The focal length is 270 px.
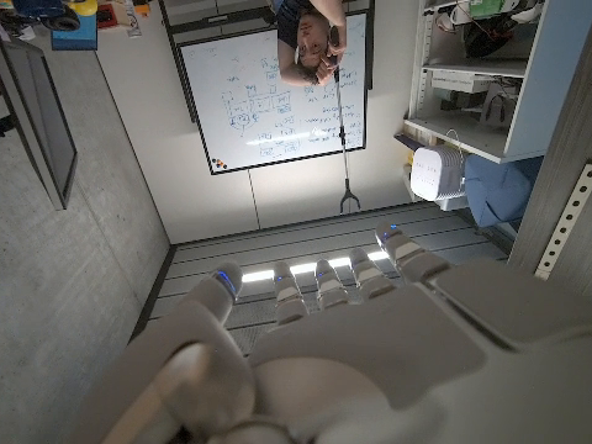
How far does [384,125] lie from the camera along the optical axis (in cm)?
235.9

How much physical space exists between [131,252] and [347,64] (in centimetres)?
192.1

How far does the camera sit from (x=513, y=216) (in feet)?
4.995

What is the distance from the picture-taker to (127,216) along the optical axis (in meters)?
1.943

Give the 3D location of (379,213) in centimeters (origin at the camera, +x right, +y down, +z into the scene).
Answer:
(78.8, -6.4, 268.8)

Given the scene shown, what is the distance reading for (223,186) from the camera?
243.3 centimetres

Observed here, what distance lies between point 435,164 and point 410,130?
25.56 inches

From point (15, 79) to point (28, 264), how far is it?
34.19 inches

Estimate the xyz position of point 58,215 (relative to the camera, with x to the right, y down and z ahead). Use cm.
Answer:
(-119.3, -3.0, 129.8)

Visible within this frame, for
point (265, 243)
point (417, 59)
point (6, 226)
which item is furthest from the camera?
point (265, 243)

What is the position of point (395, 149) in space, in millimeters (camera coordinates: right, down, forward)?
(855, -572, 2478)

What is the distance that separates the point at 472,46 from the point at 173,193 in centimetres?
238.4

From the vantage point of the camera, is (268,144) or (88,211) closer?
(88,211)

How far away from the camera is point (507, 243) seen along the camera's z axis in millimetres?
2125

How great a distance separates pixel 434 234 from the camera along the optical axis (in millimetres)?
2368

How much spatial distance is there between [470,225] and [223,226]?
218.7 cm

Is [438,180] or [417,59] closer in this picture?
[438,180]

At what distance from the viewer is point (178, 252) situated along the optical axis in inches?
98.94

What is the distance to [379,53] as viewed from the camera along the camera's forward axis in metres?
2.107

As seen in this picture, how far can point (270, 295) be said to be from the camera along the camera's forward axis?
194.2 cm

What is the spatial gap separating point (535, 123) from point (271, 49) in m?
1.458

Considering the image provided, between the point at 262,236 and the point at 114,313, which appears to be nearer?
the point at 114,313

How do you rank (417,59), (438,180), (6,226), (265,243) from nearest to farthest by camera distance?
(6,226) < (438,180) < (417,59) < (265,243)
